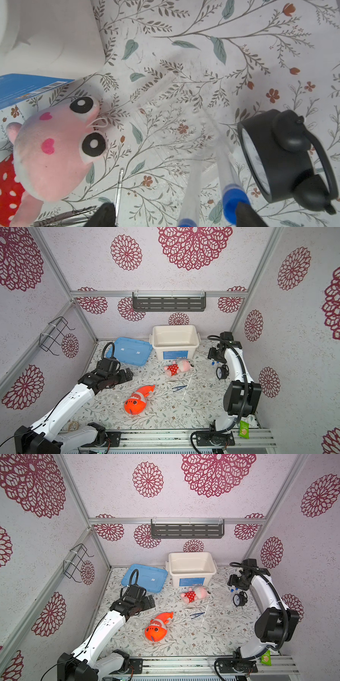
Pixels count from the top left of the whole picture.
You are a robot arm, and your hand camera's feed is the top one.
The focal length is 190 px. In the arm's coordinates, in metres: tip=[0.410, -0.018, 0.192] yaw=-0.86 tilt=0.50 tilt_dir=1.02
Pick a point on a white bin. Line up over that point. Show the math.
White bin: at (2, 14)
Going straight down, the gripper lands at: (195, 145)
Offset right in the picture: about -0.102 m
Offset up in the picture: about 0.102 m
Picture right, in the arm's axes = (cos(yaw), sin(yaw)) = (cos(-0.86), sin(-0.86)) = (0.652, -0.758)
Picture up, in the arm's axes = (-sin(yaw), cos(yaw)) = (0.758, 0.652)
Move = offset right * picture right + offset up * picture up = -0.102 * (0.652, -0.758) + 0.102 * (0.758, 0.652) = (0.011, 0.144) m
Target = tip + move = (0.410, -0.018) + (0.011, 0.144) = (0.421, 0.126) m
Distance to move = sqrt(0.011^2 + 0.144^2) = 0.144 m
Lined up before the move (within 0.02 m)? 0.144 >= 0.02, so no
